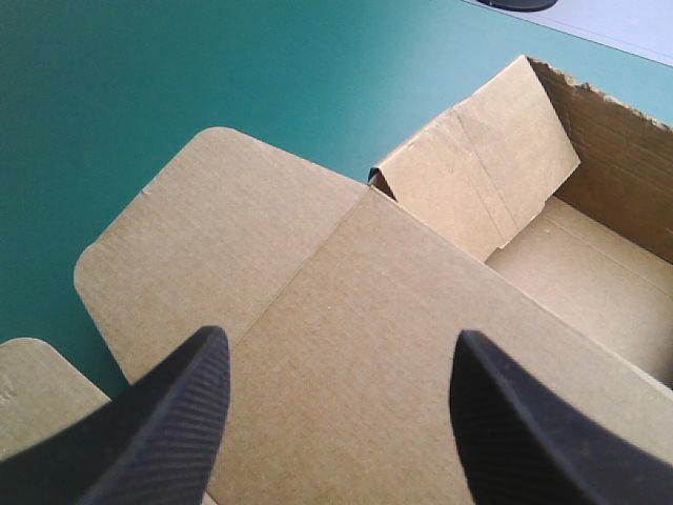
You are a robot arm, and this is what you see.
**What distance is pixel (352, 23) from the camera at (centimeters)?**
Around 59.6 centimeters.

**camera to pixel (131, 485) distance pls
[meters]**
Around 0.068 meters.

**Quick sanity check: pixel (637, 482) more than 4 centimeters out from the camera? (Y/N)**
Y.

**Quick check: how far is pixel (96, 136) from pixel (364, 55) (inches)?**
Around 11.2 inches.

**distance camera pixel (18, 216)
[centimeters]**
Around 38.2 centimeters.

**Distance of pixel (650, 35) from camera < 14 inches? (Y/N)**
N.

